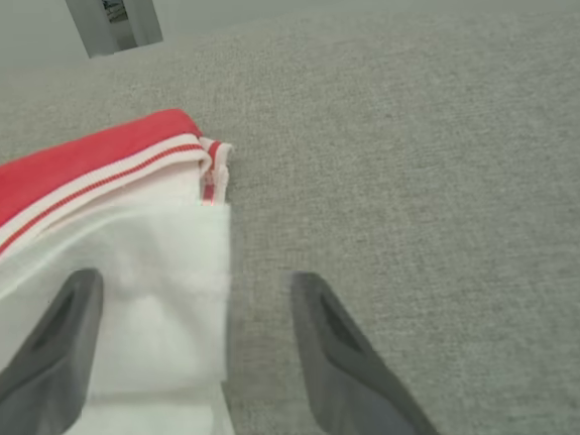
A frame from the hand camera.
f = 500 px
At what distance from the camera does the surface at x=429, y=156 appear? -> Roughly 6.9in from the viewpoint.
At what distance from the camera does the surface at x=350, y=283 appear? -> Roughly 5.6in from the viewpoint.
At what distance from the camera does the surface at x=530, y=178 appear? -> Roughly 6.5in from the viewpoint.
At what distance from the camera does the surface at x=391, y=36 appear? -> Roughly 9.6in from the viewpoint.
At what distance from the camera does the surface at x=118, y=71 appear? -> Roughly 10.2in from the viewpoint.
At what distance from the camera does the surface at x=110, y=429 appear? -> Roughly 4.2in from the viewpoint.
